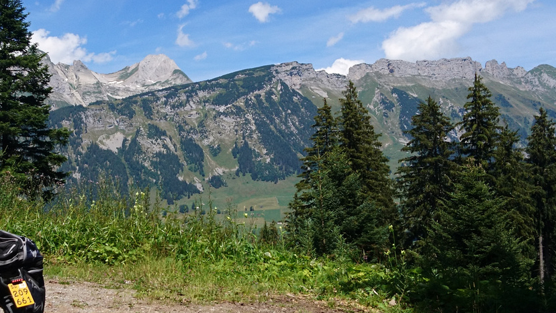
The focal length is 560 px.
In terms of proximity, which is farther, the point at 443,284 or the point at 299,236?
the point at 299,236

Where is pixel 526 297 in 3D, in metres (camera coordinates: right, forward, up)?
(3.08, 7.97, -1.82)

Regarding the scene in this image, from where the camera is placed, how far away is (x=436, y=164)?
48.8 meters

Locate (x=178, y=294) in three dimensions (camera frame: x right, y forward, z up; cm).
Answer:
(-147, 803, -201)

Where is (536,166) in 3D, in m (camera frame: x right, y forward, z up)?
(24.25, 60.36, -1.04)

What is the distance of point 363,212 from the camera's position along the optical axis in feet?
96.2

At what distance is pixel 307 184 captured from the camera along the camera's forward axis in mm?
37918

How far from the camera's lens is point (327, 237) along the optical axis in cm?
1460

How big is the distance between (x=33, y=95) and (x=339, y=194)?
53.8 feet

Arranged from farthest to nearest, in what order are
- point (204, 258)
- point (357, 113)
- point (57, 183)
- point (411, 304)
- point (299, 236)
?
point (357, 113), point (57, 183), point (299, 236), point (204, 258), point (411, 304)

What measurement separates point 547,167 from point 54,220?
192 ft

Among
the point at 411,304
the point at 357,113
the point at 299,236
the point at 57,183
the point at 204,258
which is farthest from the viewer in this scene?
the point at 357,113

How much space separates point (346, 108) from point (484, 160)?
11174mm

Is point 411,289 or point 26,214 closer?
point 411,289

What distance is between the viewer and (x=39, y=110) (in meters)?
26.8

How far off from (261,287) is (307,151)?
134ft

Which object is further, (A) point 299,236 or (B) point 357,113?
(B) point 357,113

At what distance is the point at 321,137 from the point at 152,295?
42526mm

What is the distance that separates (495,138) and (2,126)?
38510mm

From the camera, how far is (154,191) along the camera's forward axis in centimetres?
1117

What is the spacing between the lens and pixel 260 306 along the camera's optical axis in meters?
7.77

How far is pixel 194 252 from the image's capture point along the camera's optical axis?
9.96 m

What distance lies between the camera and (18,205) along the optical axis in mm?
11025
